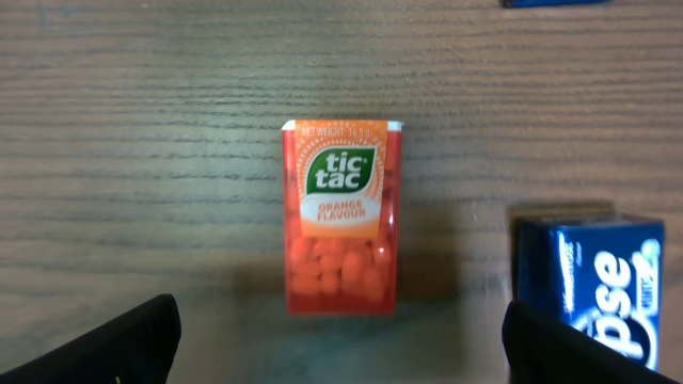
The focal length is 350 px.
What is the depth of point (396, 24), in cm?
11.9
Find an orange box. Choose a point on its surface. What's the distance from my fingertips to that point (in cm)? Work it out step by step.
Where the fingertips would meet: pixel (334, 320), depth ≈ 9.6 cm
Orange box: pixel (339, 153), depth ≈ 10.4 cm
Forward = object depth - fingertip depth = 10.4 - 9.6 = 0.8 cm
Right of the fingertips ≈ 0.2 cm
Down from the fingertips ≈ -4.8 cm
Total distance = √(forward² + right² + down²) = √(0.8² + 0.2² + (-4.8)²) = 4.9 cm
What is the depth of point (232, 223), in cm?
12.0
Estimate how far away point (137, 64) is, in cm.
11.4
